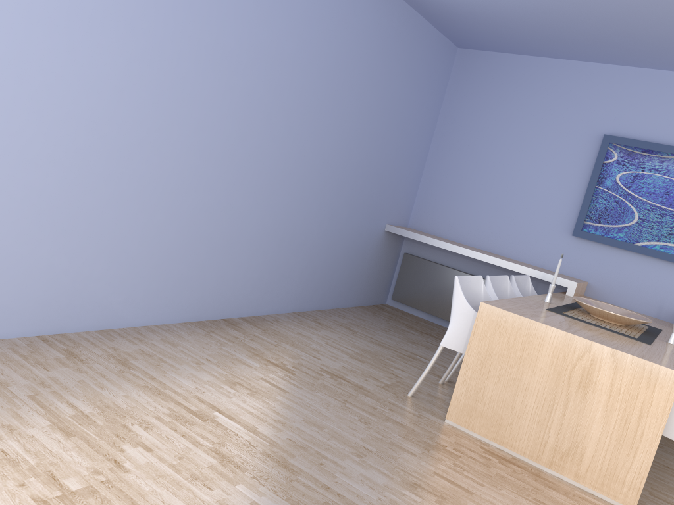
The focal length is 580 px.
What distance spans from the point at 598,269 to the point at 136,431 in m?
4.13

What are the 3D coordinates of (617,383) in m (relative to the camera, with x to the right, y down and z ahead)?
(1.36, 0.64, 2.82)

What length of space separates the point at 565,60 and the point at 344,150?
88.3 inches

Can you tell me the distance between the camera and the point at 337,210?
16.1 feet

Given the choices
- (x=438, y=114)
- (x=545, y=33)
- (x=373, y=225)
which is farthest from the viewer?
(x=438, y=114)

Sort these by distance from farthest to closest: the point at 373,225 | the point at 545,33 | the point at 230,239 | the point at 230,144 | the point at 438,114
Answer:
the point at 438,114 > the point at 373,225 > the point at 545,33 > the point at 230,239 > the point at 230,144

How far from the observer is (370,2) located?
4447 millimetres

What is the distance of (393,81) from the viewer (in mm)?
5034

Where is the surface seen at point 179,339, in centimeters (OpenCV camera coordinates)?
(-94, 52, 349)

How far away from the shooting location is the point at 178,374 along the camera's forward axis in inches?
118

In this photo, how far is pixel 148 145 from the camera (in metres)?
3.21

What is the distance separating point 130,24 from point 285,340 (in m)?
2.16

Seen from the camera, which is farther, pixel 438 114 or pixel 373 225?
pixel 438 114

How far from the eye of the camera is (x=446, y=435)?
311 cm

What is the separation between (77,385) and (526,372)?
220cm

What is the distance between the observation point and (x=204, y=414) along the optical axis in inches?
103

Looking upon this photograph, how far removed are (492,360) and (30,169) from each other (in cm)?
251

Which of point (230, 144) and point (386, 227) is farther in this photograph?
point (386, 227)

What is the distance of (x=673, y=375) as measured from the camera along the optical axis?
2698mm

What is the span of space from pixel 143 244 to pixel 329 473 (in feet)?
5.73

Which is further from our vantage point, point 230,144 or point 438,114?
point 438,114

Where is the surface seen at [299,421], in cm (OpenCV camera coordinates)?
(-18, 82, 282)

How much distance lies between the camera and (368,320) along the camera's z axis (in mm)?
5219
